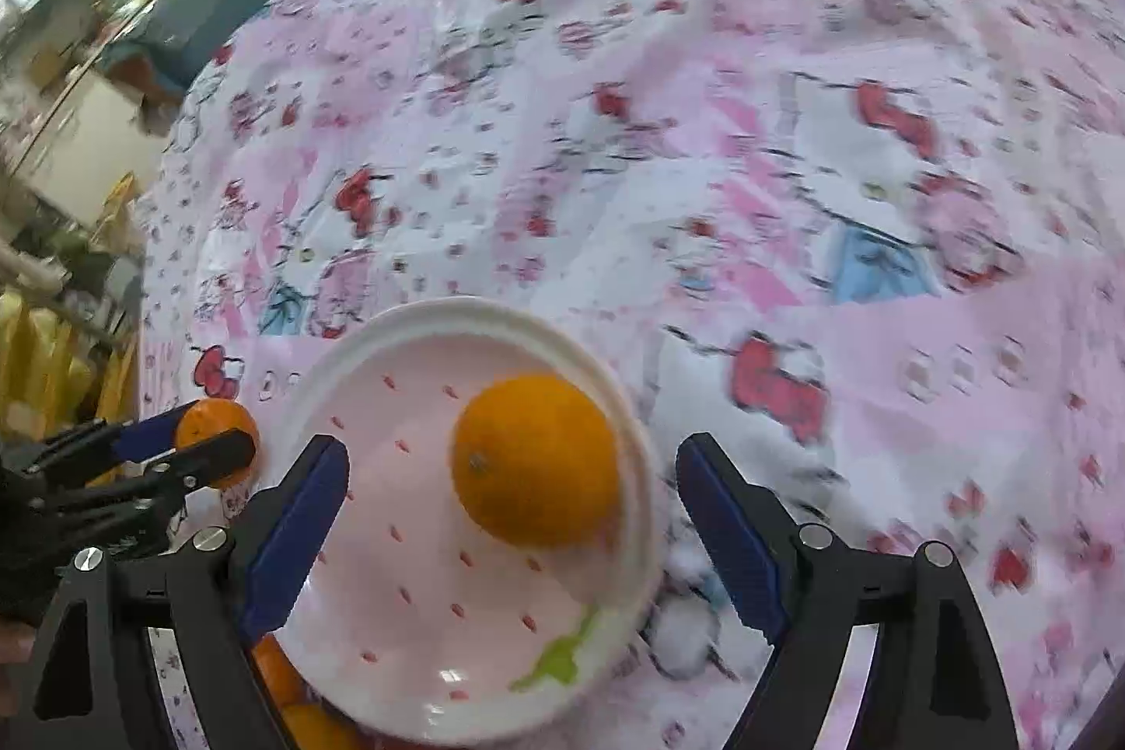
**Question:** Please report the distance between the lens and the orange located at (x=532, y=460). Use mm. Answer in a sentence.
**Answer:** The range from the camera to the orange located at (x=532, y=460) is 146 mm.

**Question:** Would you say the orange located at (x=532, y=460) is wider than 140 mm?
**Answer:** no

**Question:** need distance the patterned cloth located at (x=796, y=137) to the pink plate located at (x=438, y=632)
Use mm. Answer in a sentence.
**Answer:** Going straight from the patterned cloth located at (x=796, y=137) to the pink plate located at (x=438, y=632) covers 289 mm.

